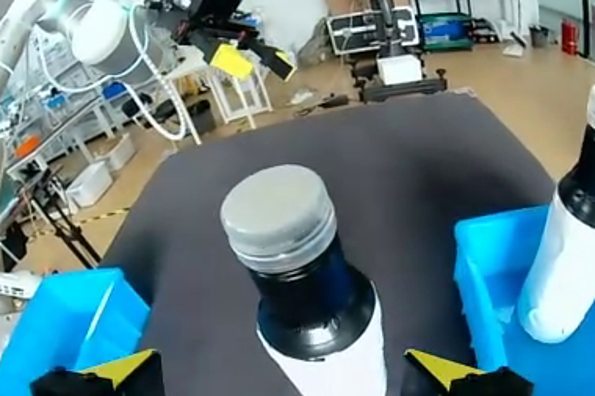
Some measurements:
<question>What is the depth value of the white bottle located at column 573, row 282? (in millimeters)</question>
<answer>162 millimeters</answer>
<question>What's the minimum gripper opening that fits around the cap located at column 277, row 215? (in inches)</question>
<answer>1.5 inches</answer>
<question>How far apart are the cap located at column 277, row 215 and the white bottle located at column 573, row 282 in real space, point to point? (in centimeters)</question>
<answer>20.0 centimeters</answer>
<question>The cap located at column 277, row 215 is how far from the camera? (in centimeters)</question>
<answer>11.1 centimeters</answer>
